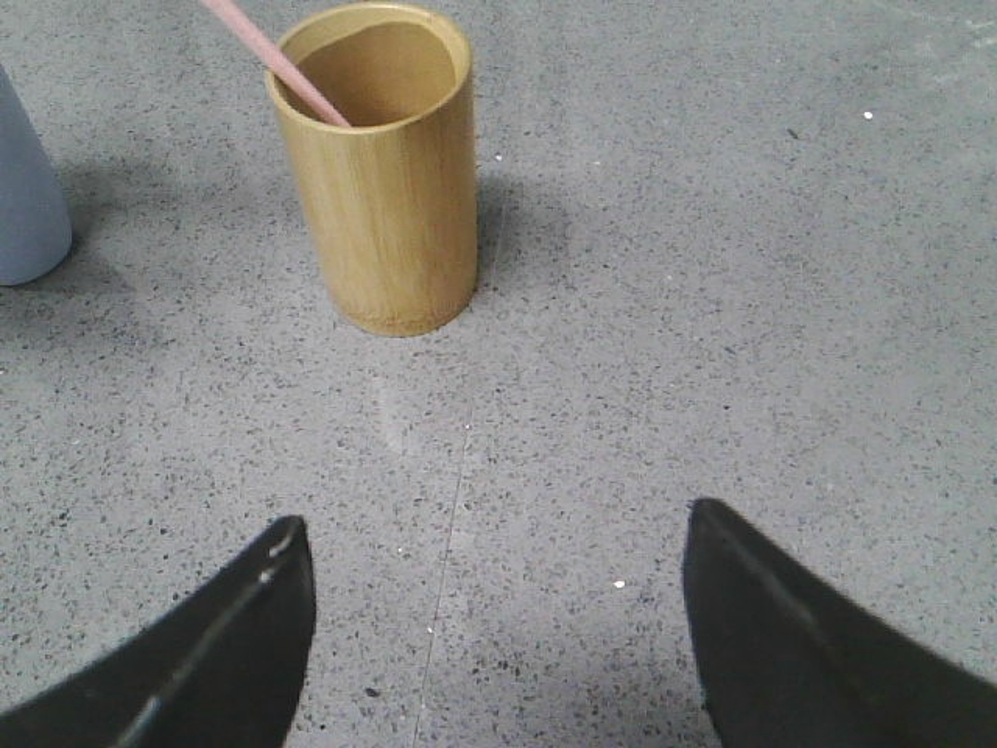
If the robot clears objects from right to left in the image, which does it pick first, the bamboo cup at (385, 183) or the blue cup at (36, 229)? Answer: The bamboo cup.
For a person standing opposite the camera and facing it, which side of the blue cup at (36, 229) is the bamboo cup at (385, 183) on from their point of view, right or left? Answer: Left.
